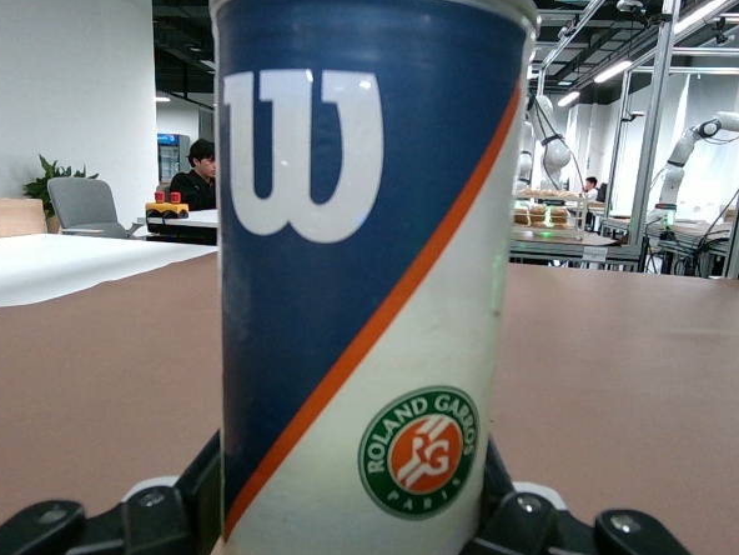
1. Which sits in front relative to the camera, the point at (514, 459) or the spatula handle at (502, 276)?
I don't see the spatula handle anywhere in the frame.
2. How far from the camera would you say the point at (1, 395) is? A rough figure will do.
roughly 378 millimetres
